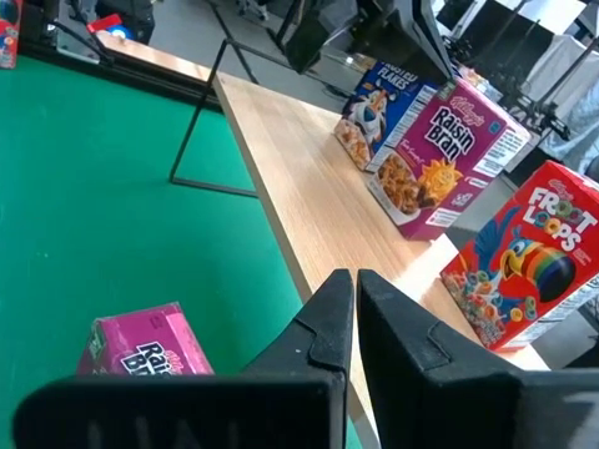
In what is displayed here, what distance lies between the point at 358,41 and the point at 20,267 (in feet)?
1.022

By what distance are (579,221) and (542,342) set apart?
99.22 inches

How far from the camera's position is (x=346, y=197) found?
346 mm

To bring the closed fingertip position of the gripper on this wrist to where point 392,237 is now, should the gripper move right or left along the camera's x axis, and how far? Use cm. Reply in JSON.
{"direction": "right", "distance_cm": 6.0}

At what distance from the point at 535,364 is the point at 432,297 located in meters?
0.085

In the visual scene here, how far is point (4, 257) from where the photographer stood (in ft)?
1.057

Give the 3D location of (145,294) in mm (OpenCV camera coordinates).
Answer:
(-132, 61, 357)

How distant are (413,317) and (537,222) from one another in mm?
229

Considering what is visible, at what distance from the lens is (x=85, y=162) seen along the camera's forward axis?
444 millimetres

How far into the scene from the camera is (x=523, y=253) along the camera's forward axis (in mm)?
263

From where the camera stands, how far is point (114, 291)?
0.345 m

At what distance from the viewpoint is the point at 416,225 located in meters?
0.330

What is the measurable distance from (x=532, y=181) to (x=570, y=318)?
2954 mm

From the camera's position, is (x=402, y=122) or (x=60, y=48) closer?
(x=402, y=122)

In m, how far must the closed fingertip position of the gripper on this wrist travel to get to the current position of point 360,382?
0.110

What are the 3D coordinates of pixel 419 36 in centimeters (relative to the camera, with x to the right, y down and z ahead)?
(9.0, -14.1, 29.6)

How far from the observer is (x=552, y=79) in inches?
147.56

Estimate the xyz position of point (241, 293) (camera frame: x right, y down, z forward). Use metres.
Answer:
(-0.058, 0.070, 0.412)

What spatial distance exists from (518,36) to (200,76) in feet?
13.356

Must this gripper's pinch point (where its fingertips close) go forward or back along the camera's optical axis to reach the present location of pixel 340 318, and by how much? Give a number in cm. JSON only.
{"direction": "back", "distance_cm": 3.3}

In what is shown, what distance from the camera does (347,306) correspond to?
0.267 feet

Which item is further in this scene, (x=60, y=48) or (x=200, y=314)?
(x=60, y=48)

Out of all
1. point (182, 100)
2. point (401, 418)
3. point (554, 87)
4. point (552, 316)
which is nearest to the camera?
point (401, 418)

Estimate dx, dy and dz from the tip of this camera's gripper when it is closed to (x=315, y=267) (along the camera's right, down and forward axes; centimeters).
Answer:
(-0.7, 0.9, 14.4)

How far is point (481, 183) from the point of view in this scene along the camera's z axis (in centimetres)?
31.7

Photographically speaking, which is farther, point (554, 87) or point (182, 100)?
point (554, 87)

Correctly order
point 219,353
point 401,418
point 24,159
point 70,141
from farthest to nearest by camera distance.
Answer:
point 70,141 > point 24,159 > point 219,353 > point 401,418
